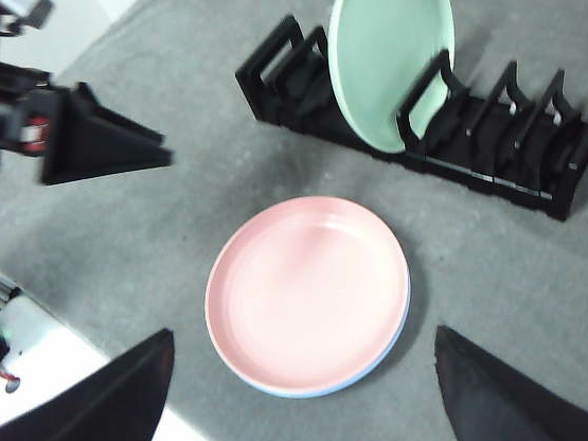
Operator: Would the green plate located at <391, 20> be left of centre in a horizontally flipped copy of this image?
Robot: yes
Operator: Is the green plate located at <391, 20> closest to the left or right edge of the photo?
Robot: right
